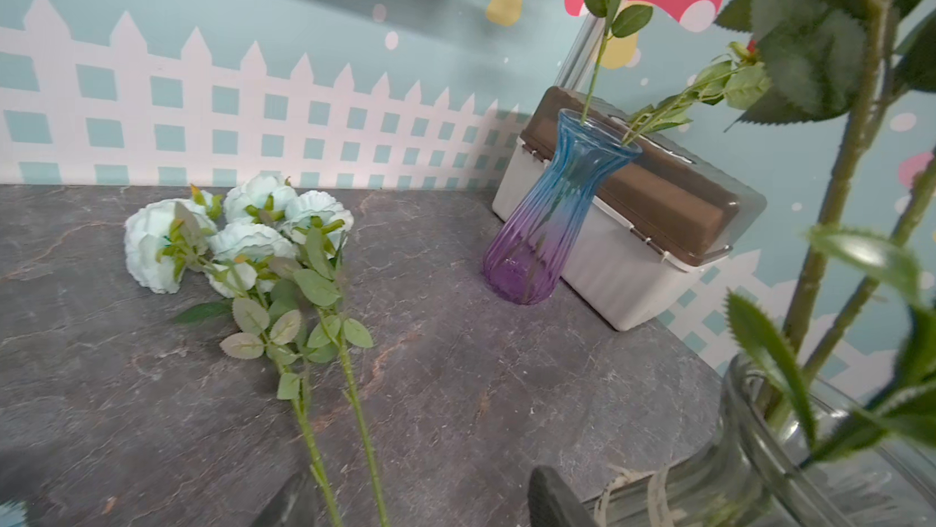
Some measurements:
Knock the thin stem seen at (342,347) into the vase seen at (525,258): which way does the vase seen at (525,258) go on camera, left or right?

right

Would 'it's to the left of the vase seen at (525,258)' be a correct hint for locating the thin stem seen at (342,347) in this photo?

yes

Cutting away the image from the bottom up, is the vase seen at (525,258) gone before the thin stem seen at (342,347)?

no

For a time-of-flight sensor at the lens, would the vase seen at (525,258) or the thin stem seen at (342,347) return its echo later? Answer the thin stem seen at (342,347) or the vase seen at (525,258).

the vase

Moving straight at a fixed speed, which of the thin stem seen at (342,347) or the vase seen at (525,258) would take the camera more seconds to touch?

the vase

